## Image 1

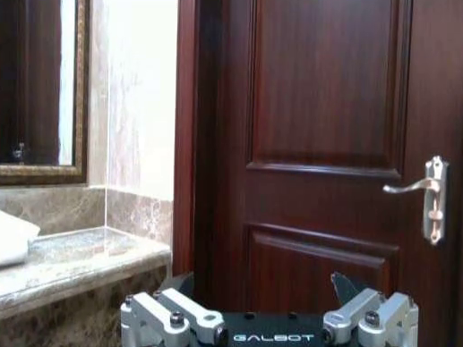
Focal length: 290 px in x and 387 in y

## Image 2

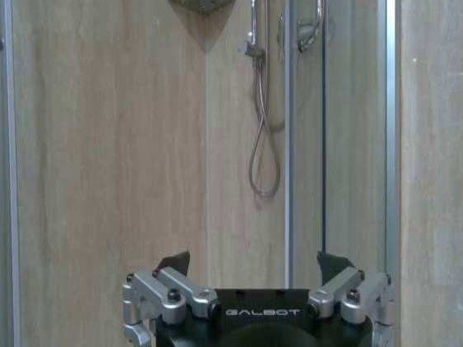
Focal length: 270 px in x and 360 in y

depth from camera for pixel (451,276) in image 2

67.4 centimeters

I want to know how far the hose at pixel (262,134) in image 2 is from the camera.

112.8 centimeters

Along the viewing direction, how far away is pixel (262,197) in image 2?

113.0 centimeters

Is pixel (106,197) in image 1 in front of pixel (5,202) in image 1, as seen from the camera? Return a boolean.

False

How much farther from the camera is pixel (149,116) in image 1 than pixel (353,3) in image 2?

22.8 centimeters

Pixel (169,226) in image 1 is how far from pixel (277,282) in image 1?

37.4 centimeters

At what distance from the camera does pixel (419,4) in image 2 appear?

70.7 centimeters

